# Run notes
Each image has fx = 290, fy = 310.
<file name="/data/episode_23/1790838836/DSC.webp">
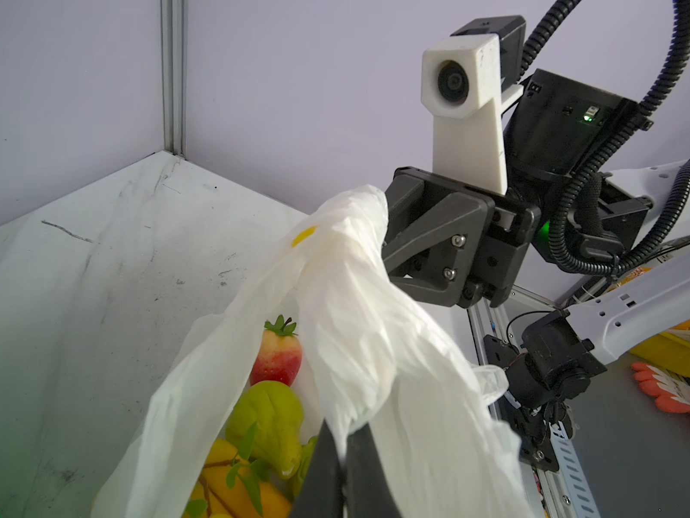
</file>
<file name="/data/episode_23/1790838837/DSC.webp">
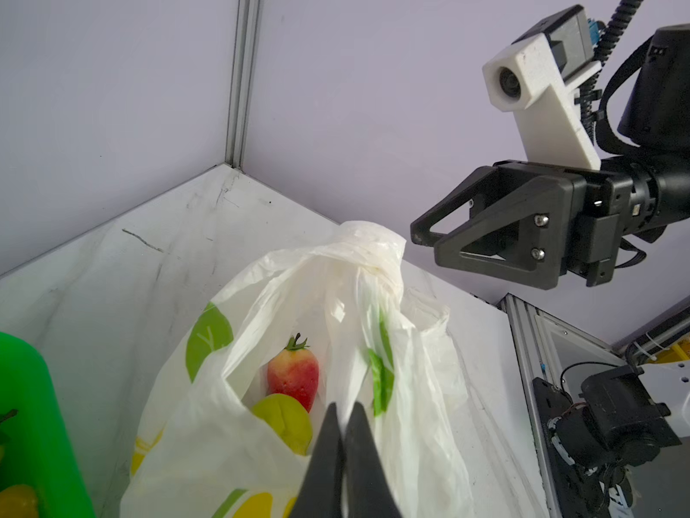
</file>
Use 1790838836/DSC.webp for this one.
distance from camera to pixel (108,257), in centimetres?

39.5 cm.

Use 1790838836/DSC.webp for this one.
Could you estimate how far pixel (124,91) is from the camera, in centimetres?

50.2 cm.

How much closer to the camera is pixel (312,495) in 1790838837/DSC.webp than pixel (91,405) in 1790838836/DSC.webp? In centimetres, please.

21.8 cm.

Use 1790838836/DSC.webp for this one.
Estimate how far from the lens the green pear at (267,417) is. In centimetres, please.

27.0 cm.

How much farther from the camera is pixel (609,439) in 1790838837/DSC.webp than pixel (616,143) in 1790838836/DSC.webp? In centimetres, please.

19.5 cm.

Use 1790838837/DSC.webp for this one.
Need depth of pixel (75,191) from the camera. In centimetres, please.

39.3 cm.

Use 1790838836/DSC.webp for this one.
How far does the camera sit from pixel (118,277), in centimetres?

38.0 cm.

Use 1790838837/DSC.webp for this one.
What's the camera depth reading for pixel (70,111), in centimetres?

34.7 cm.

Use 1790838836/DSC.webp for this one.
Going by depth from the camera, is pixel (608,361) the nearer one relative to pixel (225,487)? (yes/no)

No.

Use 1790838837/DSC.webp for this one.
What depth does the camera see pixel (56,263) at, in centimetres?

36.8 cm.

